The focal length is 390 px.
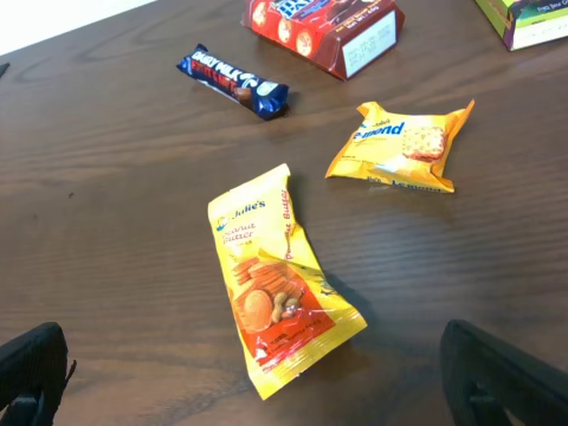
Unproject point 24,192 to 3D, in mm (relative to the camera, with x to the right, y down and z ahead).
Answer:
(-255, -20, 353)

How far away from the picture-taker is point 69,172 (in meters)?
0.354

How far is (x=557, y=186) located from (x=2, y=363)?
26.4 centimetres

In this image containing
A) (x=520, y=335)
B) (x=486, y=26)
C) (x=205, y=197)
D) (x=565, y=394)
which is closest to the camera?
(x=565, y=394)

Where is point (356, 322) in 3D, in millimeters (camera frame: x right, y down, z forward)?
(35, 53, 190)

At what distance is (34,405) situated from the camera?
0.265ft

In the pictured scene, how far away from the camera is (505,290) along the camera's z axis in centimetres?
20.1

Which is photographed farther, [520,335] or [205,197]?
[205,197]

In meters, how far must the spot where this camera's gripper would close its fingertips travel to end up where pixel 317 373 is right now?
0.117

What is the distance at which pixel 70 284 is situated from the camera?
27.1cm

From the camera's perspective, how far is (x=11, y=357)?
0.072 meters

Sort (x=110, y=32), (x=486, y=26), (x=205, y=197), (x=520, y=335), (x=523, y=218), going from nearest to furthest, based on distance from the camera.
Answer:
(x=520, y=335) < (x=523, y=218) < (x=205, y=197) < (x=486, y=26) < (x=110, y=32)

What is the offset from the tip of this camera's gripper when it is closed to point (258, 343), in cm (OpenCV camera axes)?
(-0.4, 3.3, 10.3)

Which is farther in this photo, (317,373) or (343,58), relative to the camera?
(343,58)

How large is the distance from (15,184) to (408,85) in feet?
1.245

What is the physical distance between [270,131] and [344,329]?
0.179m

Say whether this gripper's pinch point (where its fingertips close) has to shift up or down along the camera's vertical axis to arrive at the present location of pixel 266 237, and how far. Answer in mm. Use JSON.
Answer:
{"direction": "up", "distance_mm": 20}

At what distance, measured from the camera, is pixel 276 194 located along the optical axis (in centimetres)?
23.8

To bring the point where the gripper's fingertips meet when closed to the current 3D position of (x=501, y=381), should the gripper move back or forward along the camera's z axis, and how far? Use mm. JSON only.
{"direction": "back", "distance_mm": 19}

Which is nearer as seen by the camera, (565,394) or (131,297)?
(565,394)

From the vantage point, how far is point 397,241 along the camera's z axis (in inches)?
9.06

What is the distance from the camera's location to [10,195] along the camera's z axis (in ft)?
1.169

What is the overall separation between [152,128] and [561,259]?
1.067 feet

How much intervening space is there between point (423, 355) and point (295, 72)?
10.23 inches

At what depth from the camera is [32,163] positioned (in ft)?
1.243

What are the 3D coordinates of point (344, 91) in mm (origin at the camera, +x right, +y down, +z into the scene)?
(49, -99, 320)

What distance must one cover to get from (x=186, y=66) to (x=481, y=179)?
28.0 cm
